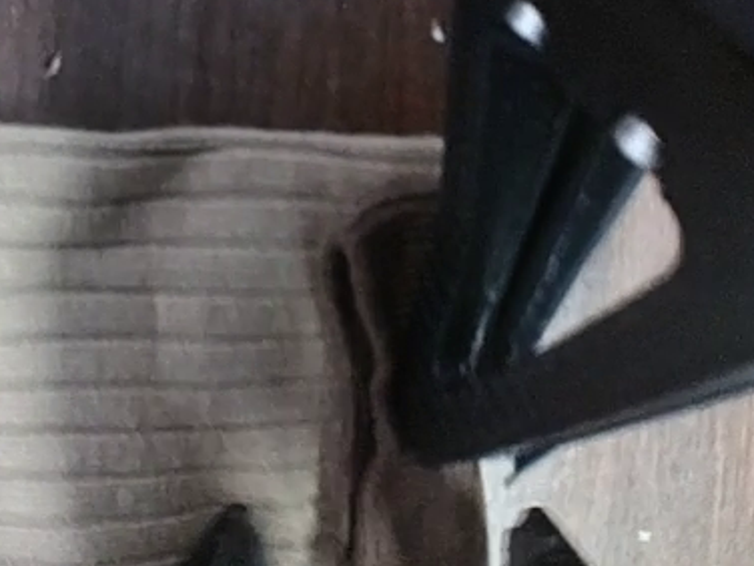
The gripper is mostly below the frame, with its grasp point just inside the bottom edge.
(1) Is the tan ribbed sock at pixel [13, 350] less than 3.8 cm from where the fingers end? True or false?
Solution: false
